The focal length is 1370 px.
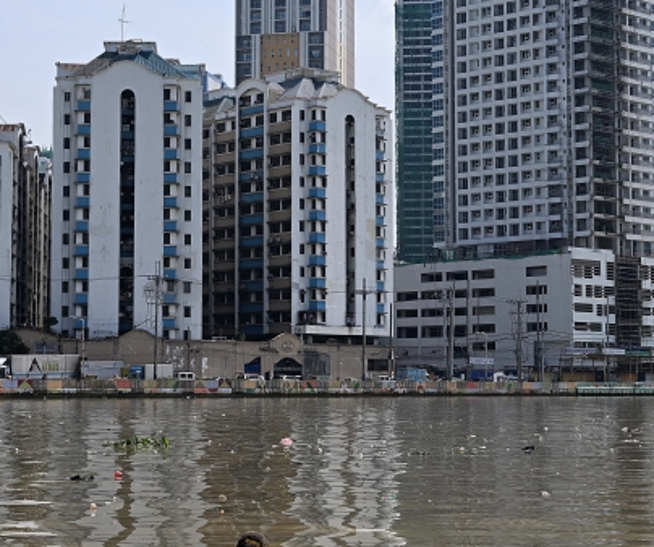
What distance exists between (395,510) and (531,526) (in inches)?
133

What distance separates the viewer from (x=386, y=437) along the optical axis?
179ft

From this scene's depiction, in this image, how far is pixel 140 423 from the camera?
211ft

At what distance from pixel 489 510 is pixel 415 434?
29958 millimetres

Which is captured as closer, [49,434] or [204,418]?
[49,434]

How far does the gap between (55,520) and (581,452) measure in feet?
83.7

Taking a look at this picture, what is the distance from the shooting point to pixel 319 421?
69866 mm

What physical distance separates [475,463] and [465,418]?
36.1m

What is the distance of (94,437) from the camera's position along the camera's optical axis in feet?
166

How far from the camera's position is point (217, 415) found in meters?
75.4

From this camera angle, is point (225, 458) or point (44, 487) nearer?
point (44, 487)

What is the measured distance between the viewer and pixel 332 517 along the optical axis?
25.8 metres

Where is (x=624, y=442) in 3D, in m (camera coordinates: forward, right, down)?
(52.31, 11.10, 6.35)

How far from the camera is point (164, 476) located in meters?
34.0

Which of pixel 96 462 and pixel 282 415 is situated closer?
pixel 96 462

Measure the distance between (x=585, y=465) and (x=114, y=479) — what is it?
1461cm

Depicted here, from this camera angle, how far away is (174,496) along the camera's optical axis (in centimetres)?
2929

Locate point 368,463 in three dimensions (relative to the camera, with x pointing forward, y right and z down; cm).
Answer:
(3989, 118, 552)

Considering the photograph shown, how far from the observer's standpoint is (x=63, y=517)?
2493cm

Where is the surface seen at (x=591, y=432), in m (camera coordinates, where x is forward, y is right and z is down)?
(59.54, 11.28, 6.82)

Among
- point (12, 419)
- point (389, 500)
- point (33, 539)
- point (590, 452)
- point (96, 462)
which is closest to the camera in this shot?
point (33, 539)

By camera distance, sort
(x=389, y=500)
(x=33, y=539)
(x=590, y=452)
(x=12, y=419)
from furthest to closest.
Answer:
(x=12, y=419) > (x=590, y=452) > (x=389, y=500) > (x=33, y=539)

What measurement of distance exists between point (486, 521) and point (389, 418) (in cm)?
5037
